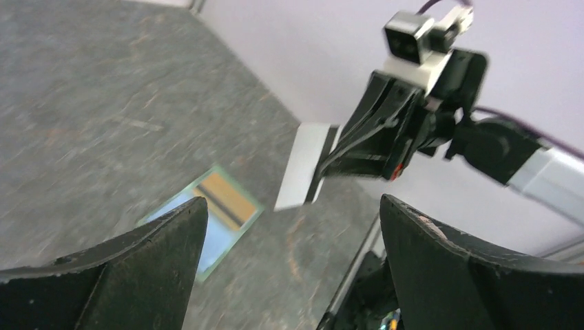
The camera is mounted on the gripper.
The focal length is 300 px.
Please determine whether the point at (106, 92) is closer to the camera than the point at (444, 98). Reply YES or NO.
NO.
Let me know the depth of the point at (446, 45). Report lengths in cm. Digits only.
27.1
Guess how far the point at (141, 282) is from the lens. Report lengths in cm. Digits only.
8.5
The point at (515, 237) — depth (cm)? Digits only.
63.8
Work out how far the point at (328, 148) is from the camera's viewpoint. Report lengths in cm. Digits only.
28.2
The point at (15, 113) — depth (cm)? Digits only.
34.3
